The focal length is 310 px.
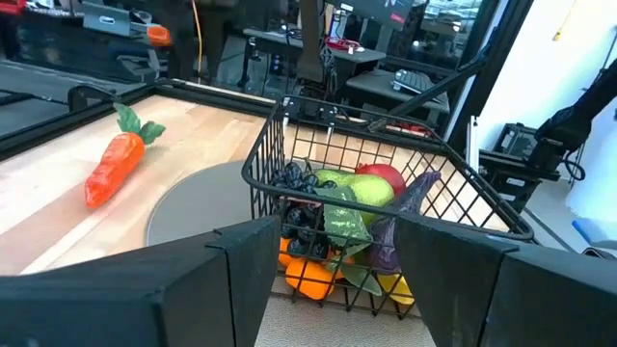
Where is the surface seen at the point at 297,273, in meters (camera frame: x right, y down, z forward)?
(-0.013, 0.092, 0.297)

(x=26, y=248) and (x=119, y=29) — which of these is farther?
(x=119, y=29)

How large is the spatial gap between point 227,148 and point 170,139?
0.103 m

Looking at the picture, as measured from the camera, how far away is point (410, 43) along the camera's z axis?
2726 millimetres

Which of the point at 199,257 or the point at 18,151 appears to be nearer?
the point at 199,257

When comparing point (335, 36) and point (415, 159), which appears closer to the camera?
point (415, 159)

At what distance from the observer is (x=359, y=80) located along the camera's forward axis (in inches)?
43.65

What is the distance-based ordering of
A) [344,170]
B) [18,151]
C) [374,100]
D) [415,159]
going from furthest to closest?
[374,100]
[415,159]
[344,170]
[18,151]

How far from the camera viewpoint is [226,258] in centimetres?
6.0

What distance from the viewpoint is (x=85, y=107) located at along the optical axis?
1.859ft

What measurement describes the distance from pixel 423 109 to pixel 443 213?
563 mm

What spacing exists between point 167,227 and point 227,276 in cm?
34.0

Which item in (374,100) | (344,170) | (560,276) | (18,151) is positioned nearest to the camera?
(560,276)

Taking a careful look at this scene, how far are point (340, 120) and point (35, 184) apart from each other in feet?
2.006

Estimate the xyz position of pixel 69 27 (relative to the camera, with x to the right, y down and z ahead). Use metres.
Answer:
(-1.707, -1.059, 2.183)

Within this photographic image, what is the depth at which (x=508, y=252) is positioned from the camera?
62 mm

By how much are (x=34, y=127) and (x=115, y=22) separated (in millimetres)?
2096

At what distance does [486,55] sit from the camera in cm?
66.7

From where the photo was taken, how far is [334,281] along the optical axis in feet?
0.937

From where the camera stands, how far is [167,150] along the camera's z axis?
1.728 feet

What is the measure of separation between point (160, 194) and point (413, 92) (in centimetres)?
84.4

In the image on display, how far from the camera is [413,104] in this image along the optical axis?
75.8 cm

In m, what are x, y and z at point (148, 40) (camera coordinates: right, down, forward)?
(-1.149, -0.964, 2.189)
